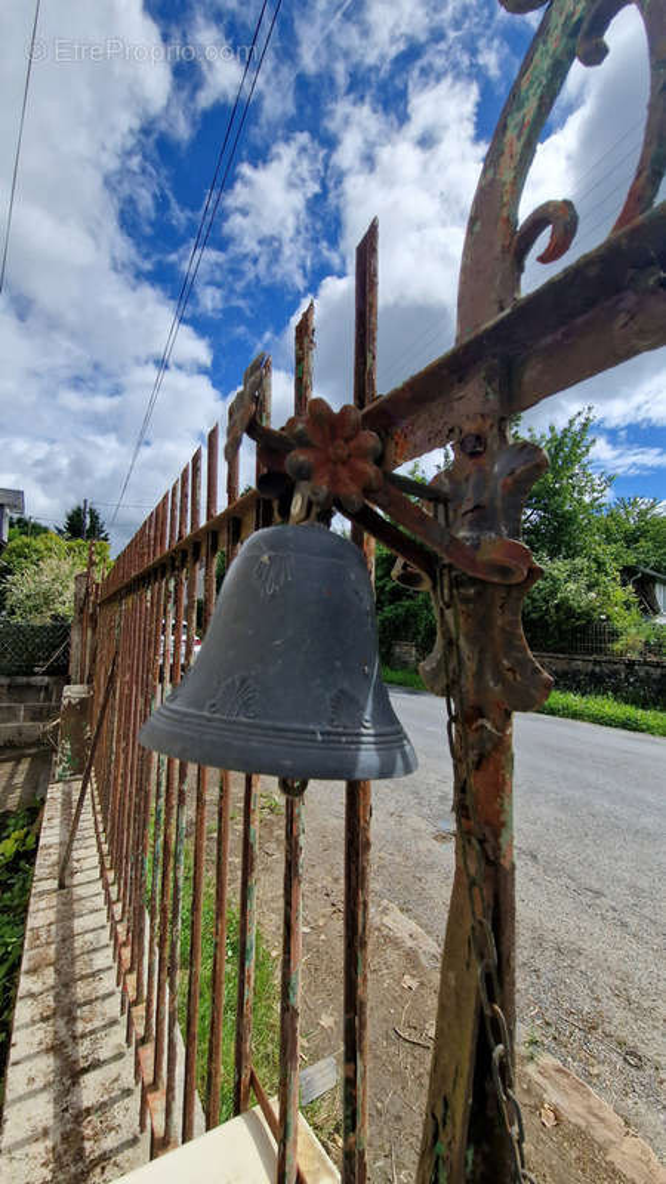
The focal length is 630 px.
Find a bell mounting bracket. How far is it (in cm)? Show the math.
Position in the image: (361, 486)
Endpoints: (231, 409), (524, 577)
Apparent size = √((524 − 231)² + (577 − 409)²) = 338 px
Actual size ≈ 21.8 cm
Depth = focal length × actual size / apparent size = 630 × 21.8 / 338 = 40.6 cm
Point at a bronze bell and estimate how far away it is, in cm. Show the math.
Position in the image: (287, 669)
Endpoints: (270, 773), (314, 524)
Apparent size = √((314 − 270)² + (773 − 524)²) = 253 px
Actual size ≈ 16.5 cm
Depth = focal length × actual size / apparent size = 630 × 16.5 / 253 = 41.1 cm
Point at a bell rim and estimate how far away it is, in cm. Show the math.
Position in the image: (281, 745)
Endpoints: (139, 733), (415, 759)
Apparent size = √((415 − 139)² + (759 − 733)²) = 277 px
Actual size ≈ 16.8 cm
Depth = focal length × actual size / apparent size = 630 × 16.8 / 277 = 38.2 cm
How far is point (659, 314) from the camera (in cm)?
30.9
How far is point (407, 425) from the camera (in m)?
0.415
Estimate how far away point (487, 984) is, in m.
0.346
